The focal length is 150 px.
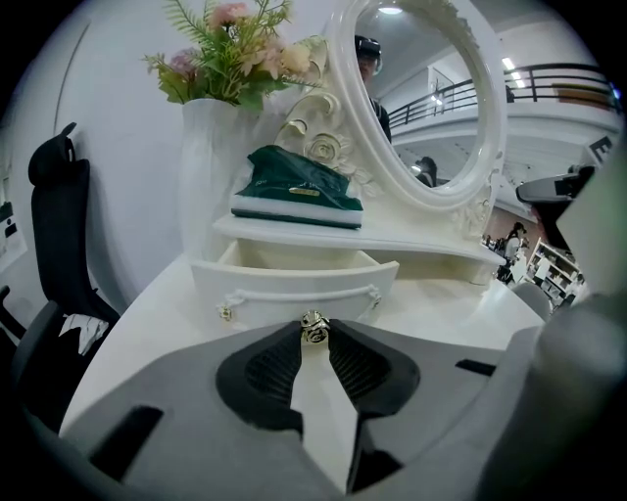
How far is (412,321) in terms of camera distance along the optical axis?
0.184 metres

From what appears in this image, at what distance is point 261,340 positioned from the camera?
76mm

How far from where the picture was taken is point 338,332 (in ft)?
0.308

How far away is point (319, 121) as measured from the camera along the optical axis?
0.203m

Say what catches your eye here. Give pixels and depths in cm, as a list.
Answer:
- round brass knob (313, 331): 10.1 cm
- open cream wooden drawer (294, 286): 10.7 cm

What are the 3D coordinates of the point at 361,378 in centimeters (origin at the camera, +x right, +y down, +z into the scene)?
(2.8, 7.6, 6.9)

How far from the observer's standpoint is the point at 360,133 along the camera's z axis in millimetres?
206

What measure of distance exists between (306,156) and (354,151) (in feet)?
0.294

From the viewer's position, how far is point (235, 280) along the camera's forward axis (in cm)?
10.4

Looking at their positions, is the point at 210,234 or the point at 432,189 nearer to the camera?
the point at 210,234

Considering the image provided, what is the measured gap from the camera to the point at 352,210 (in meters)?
0.171

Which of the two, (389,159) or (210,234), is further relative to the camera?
(389,159)

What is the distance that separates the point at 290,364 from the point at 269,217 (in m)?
0.144

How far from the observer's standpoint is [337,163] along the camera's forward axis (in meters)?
0.229

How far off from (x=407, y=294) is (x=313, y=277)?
0.219 metres

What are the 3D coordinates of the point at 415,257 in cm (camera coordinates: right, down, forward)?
(24.4, 1.9, 31.1)

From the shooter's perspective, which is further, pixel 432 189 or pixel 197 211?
pixel 432 189

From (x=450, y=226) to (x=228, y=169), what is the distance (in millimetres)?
519
